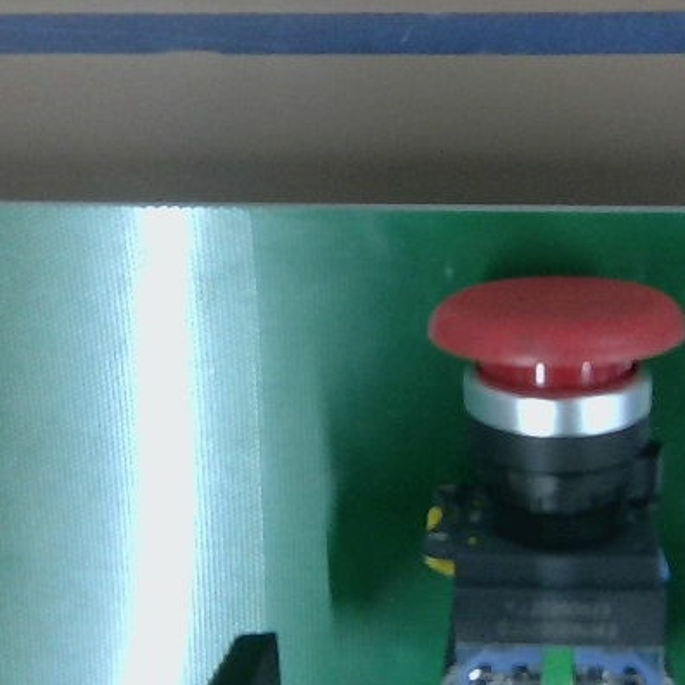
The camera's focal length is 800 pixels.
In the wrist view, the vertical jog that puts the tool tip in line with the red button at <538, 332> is 0.065 metres up.
